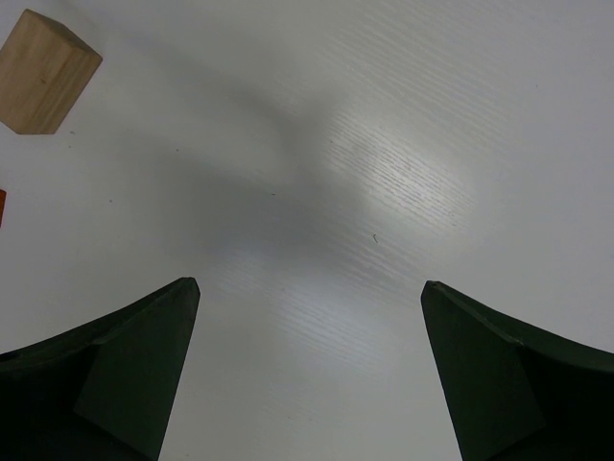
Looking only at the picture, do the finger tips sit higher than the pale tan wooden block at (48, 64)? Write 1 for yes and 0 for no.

0

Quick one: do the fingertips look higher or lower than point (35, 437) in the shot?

higher

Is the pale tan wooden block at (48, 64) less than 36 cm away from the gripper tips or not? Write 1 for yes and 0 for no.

1

